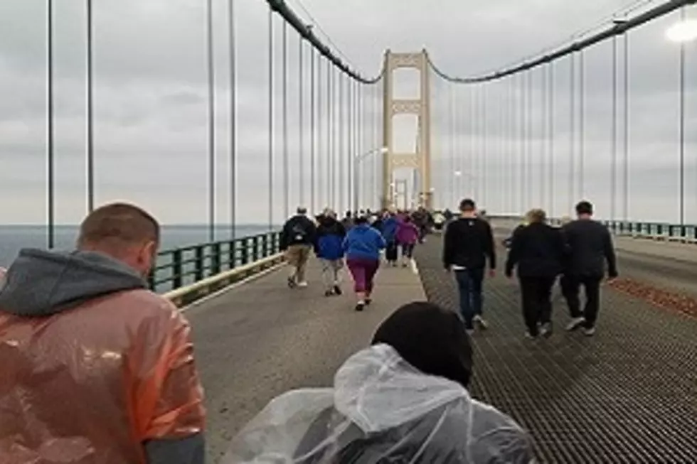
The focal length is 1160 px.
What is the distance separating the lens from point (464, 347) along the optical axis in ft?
8.27

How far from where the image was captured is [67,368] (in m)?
2.82

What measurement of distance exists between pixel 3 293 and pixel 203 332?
1094cm

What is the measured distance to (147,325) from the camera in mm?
2834

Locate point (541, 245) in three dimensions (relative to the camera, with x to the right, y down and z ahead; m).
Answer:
(2.09, 0.15, 12.57)

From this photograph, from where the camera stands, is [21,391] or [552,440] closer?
[21,391]

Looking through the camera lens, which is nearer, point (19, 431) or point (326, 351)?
point (19, 431)

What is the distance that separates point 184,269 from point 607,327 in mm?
7181

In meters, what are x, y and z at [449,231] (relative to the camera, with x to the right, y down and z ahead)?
(1.15, -0.01, 13.23)

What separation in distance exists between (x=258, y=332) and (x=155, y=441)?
437 inches

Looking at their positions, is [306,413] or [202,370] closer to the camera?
[306,413]

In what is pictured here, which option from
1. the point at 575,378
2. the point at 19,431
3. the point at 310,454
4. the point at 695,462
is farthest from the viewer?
the point at 575,378

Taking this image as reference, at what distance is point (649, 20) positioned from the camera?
35.3 m

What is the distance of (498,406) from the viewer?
8508 millimetres

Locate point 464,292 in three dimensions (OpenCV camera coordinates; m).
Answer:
(1.31, 0.68, 13.09)

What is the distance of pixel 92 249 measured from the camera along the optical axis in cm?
305

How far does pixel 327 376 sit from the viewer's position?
979cm

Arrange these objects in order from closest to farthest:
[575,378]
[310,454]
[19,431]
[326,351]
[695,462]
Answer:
[310,454]
[19,431]
[695,462]
[575,378]
[326,351]

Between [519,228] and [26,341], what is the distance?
34.0ft

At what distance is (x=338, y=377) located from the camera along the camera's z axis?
8.28ft

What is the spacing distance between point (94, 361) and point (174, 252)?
14142 millimetres

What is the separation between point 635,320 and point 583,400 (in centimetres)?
629

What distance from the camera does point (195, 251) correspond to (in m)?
18.9
